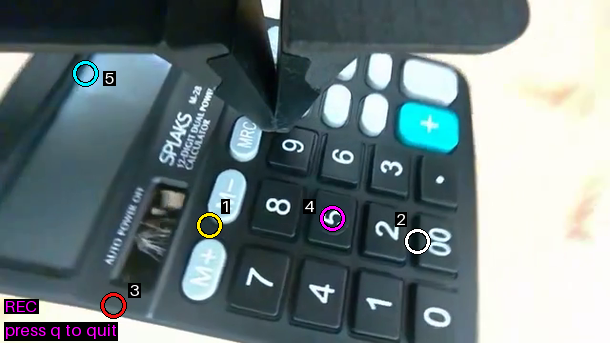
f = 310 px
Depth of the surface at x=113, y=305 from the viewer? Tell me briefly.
Estimated at 8.8 cm.

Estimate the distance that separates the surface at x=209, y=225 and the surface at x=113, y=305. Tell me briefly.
About 3.5 cm, straight-line.

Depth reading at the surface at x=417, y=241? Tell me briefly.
10.0 cm from the camera.

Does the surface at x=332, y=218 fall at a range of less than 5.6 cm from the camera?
Nope

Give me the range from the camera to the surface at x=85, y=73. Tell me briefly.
11.1 cm or so.

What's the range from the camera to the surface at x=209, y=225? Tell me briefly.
9.8 cm.

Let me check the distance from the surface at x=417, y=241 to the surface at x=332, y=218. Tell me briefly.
About 2.9 cm.

